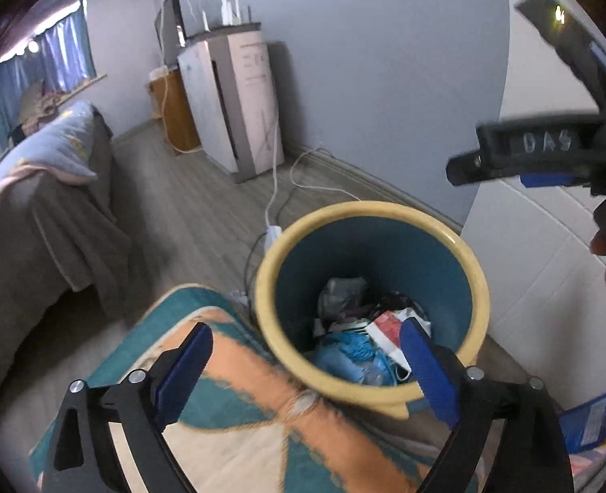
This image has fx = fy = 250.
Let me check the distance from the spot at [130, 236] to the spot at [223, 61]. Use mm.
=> I get 711 millimeters.
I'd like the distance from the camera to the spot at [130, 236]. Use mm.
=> Roughly 790 millimeters.
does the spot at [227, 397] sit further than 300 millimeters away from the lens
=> no
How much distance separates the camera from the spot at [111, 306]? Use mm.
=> Depth: 525 millimeters.
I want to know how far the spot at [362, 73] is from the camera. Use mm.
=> Maybe 528 millimeters.
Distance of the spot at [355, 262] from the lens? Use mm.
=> I'd estimate 388 millimeters.
